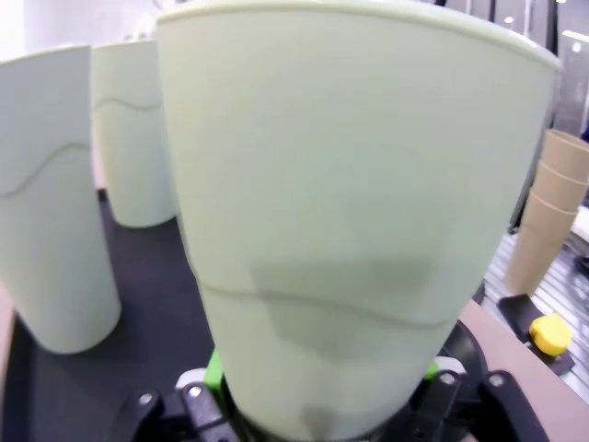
<question>What is the depth value of the gripped cup at (350, 231) (centimeters)? Tell me briefly.</question>
<answer>5.8 cm, roughly.</answer>
<question>i need the depth for pixel (178, 405)
(Unit: centimeters) Tell me briefly.</question>
<answer>Depth: 9.1 cm.</answer>
<question>Does the camera see pixel (287, 354) from a shorter distance than pixel (472, 337)? Yes or no?</question>
<answer>Yes</answer>
<question>How far back from the lens is pixel (38, 110) (centimeters)? Tell me briefly.</question>
<answer>It's 9.8 cm away.</answer>
<question>For the log: distance between pixel (472, 337) and the gripped cup at (350, 231) (centimeters)? Tell me briefly.</question>
<answer>Around 16.2 cm, point to point.</answer>
<question>Camera-to-pixel (406, 237) range (centimeters)? Tell me briefly.</question>
<answer>Maybe 5.8 cm.</answer>
<question>From where this photo was taken, how far away is pixel (98, 282) (centimeters)? Tell me briefly.</question>
<answer>16.0 cm from the camera.</answer>
